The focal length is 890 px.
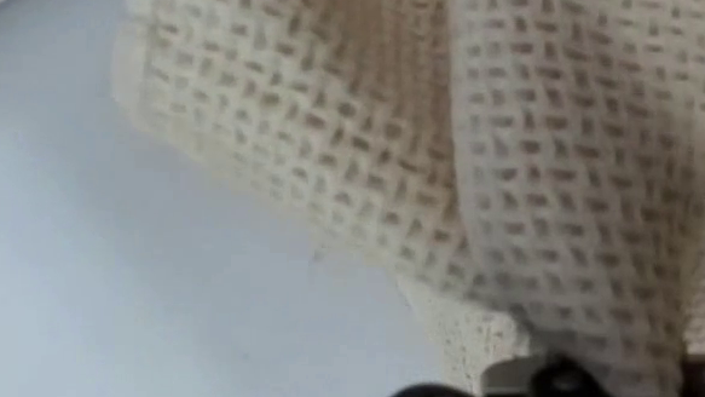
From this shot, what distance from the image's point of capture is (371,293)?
0.302 metres

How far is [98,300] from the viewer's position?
1.052 feet

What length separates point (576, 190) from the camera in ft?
0.464

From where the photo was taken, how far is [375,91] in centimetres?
15.3

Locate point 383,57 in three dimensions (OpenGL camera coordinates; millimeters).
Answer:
(6, 25, -158)

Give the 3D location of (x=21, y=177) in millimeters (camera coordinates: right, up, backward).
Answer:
(-110, 7, -309)

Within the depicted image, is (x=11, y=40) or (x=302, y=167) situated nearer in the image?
(x=302, y=167)

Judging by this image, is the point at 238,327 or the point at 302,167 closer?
the point at 302,167

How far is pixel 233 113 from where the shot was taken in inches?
6.05

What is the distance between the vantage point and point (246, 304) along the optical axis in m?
0.312

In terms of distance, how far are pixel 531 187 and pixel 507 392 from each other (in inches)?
1.33

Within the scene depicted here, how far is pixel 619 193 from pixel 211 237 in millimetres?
188

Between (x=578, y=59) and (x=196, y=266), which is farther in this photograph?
(x=196, y=266)

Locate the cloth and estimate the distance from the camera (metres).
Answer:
(593, 87), 0.147 metres

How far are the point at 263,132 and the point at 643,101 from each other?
0.064 m

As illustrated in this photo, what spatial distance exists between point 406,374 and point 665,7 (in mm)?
187

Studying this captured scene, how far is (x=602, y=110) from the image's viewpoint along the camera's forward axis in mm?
146

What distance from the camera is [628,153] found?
0.472 feet
